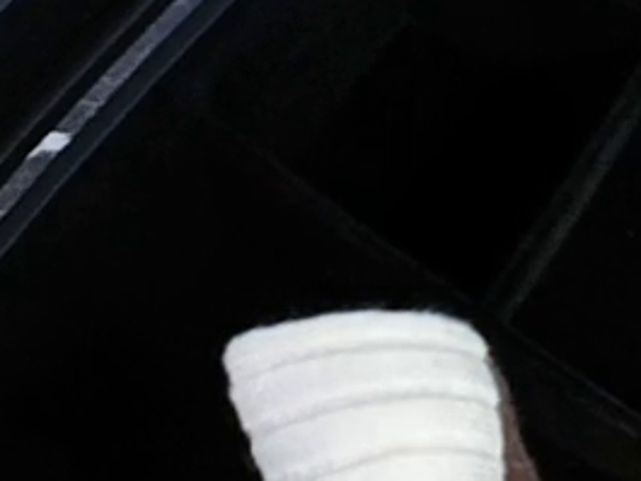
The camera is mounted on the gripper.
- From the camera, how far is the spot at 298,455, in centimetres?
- 8.5 centimetres
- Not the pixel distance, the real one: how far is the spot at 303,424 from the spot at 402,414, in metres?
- 0.010 metres
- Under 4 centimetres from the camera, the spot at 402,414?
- no
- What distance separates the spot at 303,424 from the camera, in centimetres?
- 8.5 centimetres
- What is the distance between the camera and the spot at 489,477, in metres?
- 0.086 metres
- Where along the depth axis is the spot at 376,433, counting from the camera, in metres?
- 0.084 metres
